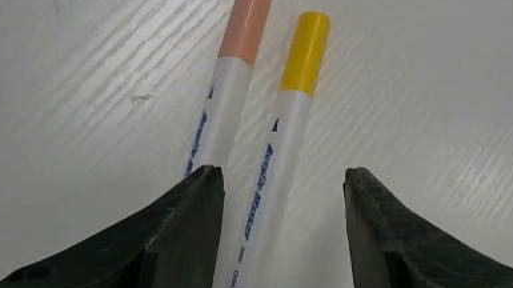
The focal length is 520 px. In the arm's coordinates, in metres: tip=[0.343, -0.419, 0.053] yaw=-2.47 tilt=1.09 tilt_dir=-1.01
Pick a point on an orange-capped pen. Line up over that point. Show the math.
Orange-capped pen: pixel (231, 72)
Spot straight below the gripper: (268, 182)
Offset right in the picture ~ -0.014 m
Offset up in the picture ~ 0.038 m
Picture right, in the arm's axes = (cos(yaw), sin(yaw)) = (cos(-2.47), sin(-2.47)) = (-0.783, -0.622)
Picture up, in the arm's axes = (-sin(yaw), cos(yaw)) = (0.622, -0.783)
Move = offset right * picture right + offset up * picture up = -0.014 * (-0.783, -0.622) + 0.038 * (0.622, -0.783) = (0.035, -0.021) m
Goal = tip + move = (0.343, -0.419) + (0.035, -0.021) = (0.378, -0.440) m
Distance to move = sqrt(0.035**2 + (-0.021)**2) = 0.041 m
Lined up before the move (within 0.02 m)? 0.041 >= 0.02, so no
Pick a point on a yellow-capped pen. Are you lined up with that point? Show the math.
Yellow-capped pen: pixel (276, 159)
Spot straight below the gripper: (268, 182)
Offset right in the picture ~ 0.003 m
Offset up in the picture ~ 0.008 m
Picture right, in the arm's axes = (cos(yaw), sin(yaw)) = (cos(-2.47), sin(-2.47)) = (-0.783, -0.622)
Picture up, in the arm's axes = (-sin(yaw), cos(yaw)) = (0.622, -0.783)
Move = offset right * picture right + offset up * picture up = 0.003 * (-0.783, -0.622) + 0.008 * (0.622, -0.783) = (0.003, -0.008) m
Goal = tip + move = (0.343, -0.419) + (0.003, -0.008) = (0.346, -0.427) m
Distance to move = sqrt(0.003**2 + (-0.008)**2) = 0.009 m
Lined up (within 0.02 m)? 0.009 < 0.02, so yes
